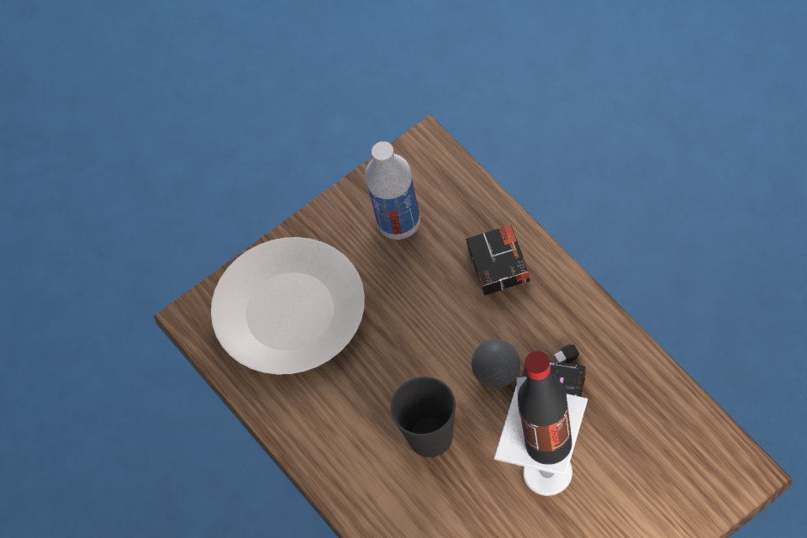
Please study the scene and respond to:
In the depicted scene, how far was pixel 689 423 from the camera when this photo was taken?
10.086ft

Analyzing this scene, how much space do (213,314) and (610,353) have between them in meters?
0.56

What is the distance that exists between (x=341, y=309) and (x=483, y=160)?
3.410 feet

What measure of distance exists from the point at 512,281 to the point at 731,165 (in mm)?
1051

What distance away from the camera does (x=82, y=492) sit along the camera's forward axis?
395.7 centimetres

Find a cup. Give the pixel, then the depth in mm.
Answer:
(424, 414), 3112 mm

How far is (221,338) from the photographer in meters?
3.19

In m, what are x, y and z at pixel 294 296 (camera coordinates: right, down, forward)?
(-0.154, 0.039, 3.235)

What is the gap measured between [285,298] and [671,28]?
52.68 inches

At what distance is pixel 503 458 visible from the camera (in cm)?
292.0

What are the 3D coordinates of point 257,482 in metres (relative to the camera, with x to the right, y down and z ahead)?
(-0.251, 0.368, 3.927)

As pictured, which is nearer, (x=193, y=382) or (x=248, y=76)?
(x=193, y=382)

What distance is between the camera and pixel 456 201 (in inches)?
129.33

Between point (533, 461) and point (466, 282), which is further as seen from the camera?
point (466, 282)

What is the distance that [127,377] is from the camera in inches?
159.73

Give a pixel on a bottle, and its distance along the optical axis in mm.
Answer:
(544, 412), 2783 mm

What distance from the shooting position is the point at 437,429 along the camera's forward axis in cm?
310.9

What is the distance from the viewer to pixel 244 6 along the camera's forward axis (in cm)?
442.3

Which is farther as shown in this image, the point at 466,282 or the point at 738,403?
the point at 738,403
